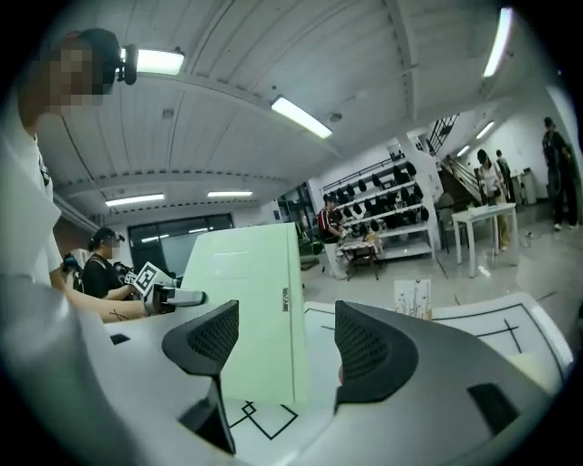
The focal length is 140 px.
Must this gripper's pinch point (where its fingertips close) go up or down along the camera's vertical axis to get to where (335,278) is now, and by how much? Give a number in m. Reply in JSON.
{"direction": "down", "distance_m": 0.841}

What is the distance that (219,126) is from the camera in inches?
64.02

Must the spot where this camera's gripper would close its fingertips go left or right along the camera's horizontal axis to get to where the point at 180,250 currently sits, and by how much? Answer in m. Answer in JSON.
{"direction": "left", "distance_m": 3.475}

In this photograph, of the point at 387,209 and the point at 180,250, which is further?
the point at 180,250

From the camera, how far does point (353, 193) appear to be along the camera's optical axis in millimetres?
2696

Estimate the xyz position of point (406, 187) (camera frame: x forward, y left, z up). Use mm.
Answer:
(1993, -2146, 867)

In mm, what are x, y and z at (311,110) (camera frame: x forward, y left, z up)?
(1744, -356, 1969)

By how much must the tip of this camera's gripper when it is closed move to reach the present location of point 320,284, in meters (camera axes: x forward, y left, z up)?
(2.549, -0.642, -0.950)

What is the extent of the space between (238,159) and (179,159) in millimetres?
1143

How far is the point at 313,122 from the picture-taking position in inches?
63.48

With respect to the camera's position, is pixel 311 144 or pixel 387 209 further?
pixel 311 144

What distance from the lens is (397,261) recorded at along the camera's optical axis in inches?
92.43

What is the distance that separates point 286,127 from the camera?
2.06 m

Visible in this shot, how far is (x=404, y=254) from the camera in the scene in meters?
2.22

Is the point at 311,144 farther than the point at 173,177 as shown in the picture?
Yes

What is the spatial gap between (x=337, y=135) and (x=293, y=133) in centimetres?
104.2

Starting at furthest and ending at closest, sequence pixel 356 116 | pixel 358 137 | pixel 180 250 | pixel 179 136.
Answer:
pixel 180 250, pixel 358 137, pixel 356 116, pixel 179 136

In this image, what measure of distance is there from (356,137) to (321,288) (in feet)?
11.45

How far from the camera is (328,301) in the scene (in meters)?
1.95

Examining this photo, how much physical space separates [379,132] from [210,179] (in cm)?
403.1

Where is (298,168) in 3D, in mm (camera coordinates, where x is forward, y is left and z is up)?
(3816, -284, 1929)

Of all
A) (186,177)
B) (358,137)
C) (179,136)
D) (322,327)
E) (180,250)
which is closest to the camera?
(322,327)

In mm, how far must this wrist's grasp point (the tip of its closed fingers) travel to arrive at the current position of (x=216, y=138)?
2636

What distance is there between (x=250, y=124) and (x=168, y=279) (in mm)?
2393

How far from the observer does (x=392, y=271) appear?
6.824 ft

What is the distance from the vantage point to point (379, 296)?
5.297ft

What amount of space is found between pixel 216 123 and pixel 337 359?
2560 millimetres
